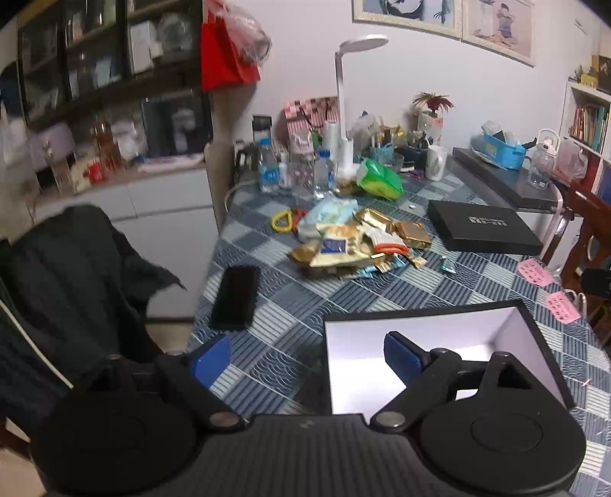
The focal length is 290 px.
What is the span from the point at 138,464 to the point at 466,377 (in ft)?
0.323

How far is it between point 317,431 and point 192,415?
0.032 m

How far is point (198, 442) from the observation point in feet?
0.158

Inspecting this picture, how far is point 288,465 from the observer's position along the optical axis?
0.043 m

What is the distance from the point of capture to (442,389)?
0.224 ft

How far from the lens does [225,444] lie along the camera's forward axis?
0.048 metres

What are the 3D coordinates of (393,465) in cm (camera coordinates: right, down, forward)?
(1.6, 4.0, 4.2)

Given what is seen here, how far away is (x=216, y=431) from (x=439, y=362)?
0.073 metres

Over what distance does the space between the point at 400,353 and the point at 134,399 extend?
101mm

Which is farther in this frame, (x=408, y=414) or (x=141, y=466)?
(x=408, y=414)

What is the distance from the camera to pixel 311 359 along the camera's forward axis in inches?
16.72

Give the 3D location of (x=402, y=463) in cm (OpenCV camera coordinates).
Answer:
(1.8, 4.0, 4.2)

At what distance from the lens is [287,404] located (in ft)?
1.184

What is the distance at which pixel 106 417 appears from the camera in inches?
1.84

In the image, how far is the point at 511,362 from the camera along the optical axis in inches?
2.94

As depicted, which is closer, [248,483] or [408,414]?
[248,483]

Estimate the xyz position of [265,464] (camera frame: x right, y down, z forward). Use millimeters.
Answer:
(-9, 39, 43)

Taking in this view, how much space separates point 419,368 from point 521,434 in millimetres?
53

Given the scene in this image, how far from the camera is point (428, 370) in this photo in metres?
0.080

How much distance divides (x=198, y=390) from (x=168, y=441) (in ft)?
0.074
